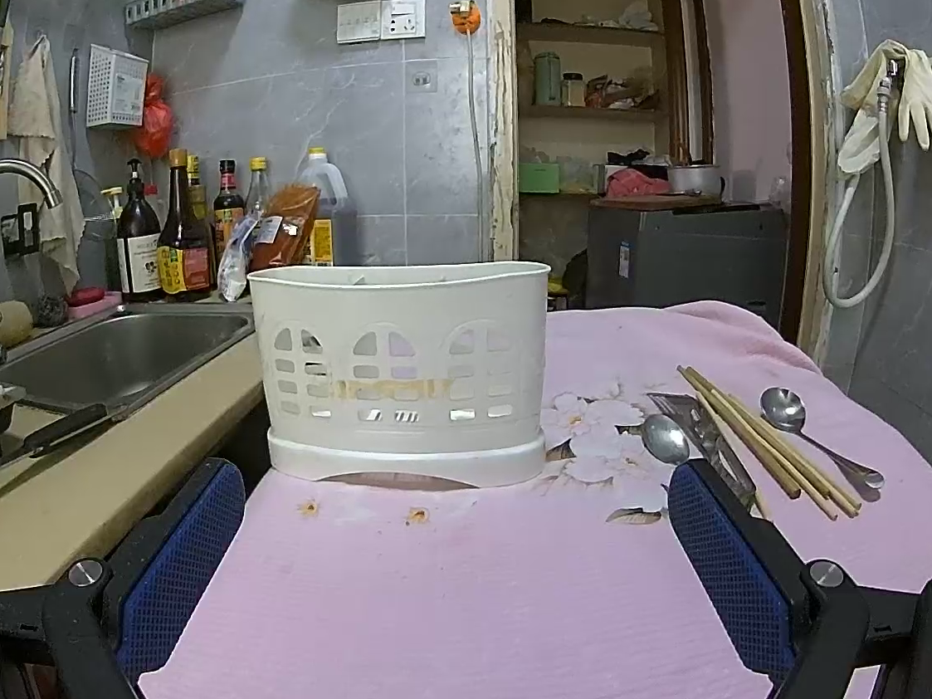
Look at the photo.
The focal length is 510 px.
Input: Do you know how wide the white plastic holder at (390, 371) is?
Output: It measures about 17.7 cm.
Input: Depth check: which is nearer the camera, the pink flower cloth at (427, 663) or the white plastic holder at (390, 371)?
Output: The closer one is the pink flower cloth.
